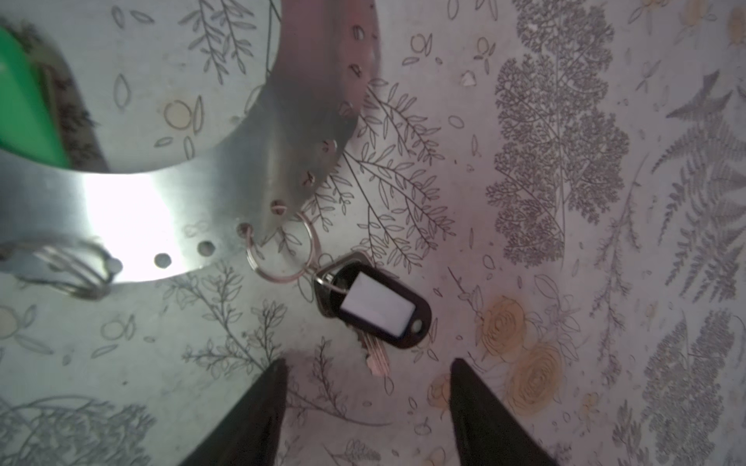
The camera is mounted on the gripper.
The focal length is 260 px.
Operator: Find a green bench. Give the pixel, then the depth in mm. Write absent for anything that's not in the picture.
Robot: absent
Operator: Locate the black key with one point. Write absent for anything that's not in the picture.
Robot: (377, 309)
